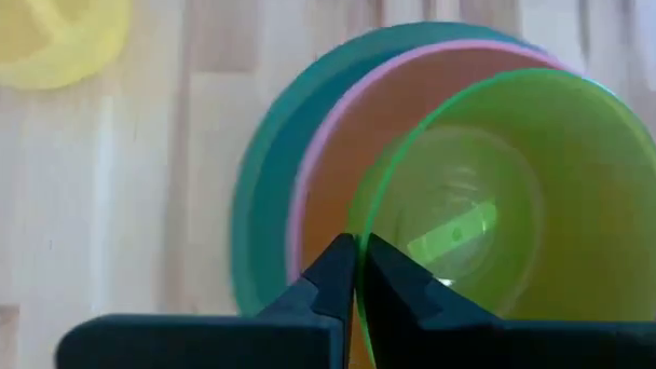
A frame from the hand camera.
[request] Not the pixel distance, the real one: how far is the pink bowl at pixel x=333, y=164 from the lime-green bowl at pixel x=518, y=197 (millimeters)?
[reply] 82 millimeters
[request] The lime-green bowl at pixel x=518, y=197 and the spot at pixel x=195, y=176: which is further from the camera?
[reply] the spot at pixel x=195, y=176
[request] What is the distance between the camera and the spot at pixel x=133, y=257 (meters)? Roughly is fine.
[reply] 0.20 meters
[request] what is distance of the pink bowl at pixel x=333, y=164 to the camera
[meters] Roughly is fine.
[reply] 0.13 meters
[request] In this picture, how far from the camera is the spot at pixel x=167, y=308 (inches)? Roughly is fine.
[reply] 8 inches
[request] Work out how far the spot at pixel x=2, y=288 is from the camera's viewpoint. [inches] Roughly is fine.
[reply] 7 inches
